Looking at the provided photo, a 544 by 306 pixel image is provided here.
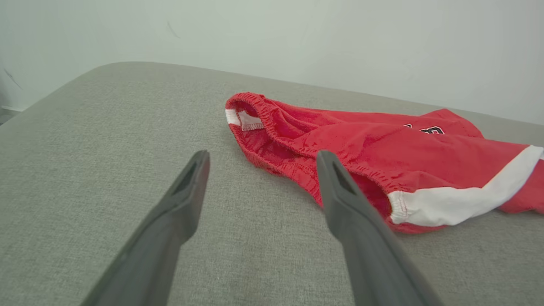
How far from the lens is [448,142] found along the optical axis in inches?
10.60

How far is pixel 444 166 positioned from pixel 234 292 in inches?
8.38

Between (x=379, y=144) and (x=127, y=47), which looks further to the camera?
(x=127, y=47)

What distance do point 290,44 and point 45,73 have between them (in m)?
0.633

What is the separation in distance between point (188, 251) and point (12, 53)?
80.1 cm

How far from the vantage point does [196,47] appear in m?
0.599

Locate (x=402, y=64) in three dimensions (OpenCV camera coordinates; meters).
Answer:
(0.300, -0.205, 0.614)

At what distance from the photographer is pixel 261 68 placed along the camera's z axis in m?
0.625

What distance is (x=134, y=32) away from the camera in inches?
22.86

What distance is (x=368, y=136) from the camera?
0.851ft

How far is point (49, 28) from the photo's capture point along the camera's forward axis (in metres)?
0.575

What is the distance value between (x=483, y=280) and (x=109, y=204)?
11.64 inches

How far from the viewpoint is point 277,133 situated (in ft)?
0.836

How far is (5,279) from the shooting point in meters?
0.161

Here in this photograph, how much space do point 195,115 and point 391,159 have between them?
0.216 meters

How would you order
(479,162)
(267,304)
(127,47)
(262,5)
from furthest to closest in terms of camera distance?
1. (127,47)
2. (262,5)
3. (479,162)
4. (267,304)

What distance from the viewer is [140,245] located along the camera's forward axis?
0.067m

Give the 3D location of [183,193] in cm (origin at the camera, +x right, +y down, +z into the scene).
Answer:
(-2.8, 1.3, 8.4)

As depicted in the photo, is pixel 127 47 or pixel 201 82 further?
pixel 127 47

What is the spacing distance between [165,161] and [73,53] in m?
0.587

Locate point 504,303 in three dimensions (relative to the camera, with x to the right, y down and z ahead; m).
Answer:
(0.171, 0.111, 0.204)

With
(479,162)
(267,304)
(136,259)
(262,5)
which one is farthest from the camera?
(262,5)

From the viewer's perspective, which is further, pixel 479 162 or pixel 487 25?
pixel 487 25
